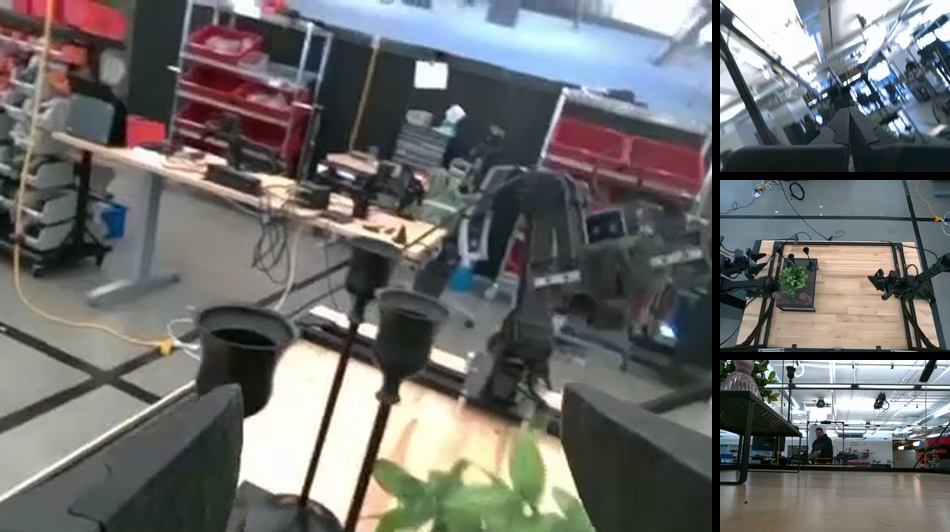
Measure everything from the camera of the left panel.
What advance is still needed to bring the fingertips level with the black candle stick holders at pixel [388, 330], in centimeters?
Still 11.1 centimeters.
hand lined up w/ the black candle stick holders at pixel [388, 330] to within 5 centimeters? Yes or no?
Yes
